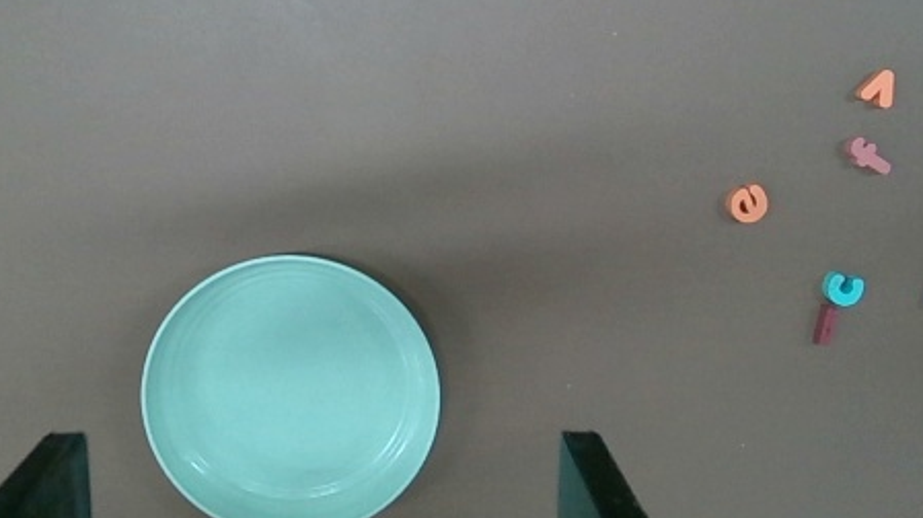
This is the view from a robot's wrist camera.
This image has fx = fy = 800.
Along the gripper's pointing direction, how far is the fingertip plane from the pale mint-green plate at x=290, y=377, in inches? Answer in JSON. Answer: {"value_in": 14.7}
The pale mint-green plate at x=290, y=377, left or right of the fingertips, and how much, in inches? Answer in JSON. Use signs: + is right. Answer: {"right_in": -1.9}
